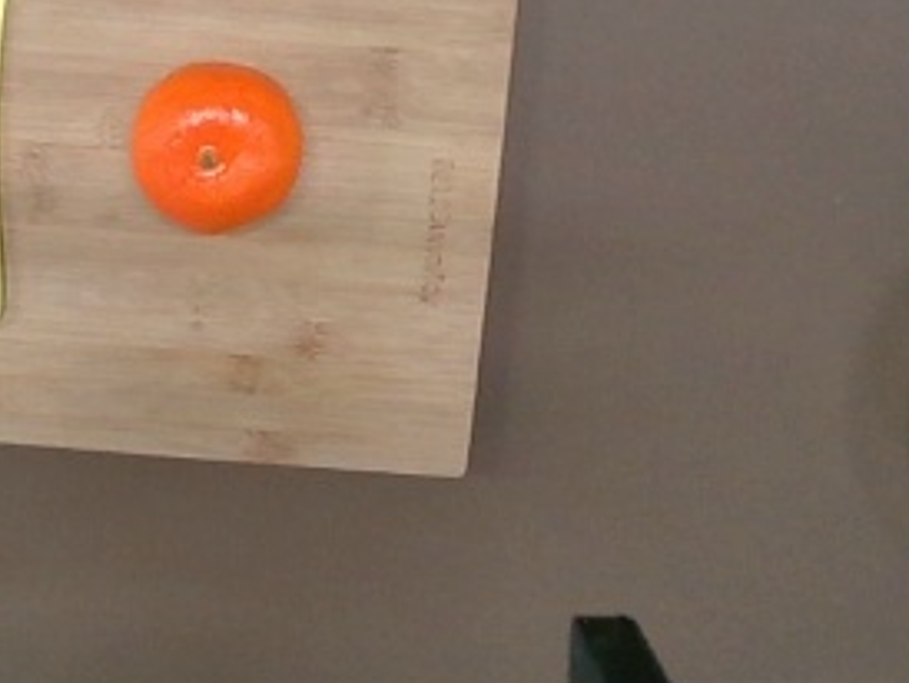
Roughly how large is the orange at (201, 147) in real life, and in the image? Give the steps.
Physical size ≈ 7.1 cm
Edge pixels: (134, 147), (303, 147)
Size in the image = 303 - 134 = 169 px
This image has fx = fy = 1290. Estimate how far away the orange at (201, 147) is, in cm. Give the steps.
Distance from the camera = focal length * physical size / size in the image = 1290 * 7.1 / 169 = 54.2 cm
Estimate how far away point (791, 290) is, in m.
0.61
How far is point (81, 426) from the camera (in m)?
0.61
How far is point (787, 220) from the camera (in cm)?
60.7
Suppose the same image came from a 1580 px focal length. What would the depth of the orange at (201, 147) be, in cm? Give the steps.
Distance from the camera = focal length * physical size / size in the image = 1580 * 7.1 / 169 = 66.4 cm
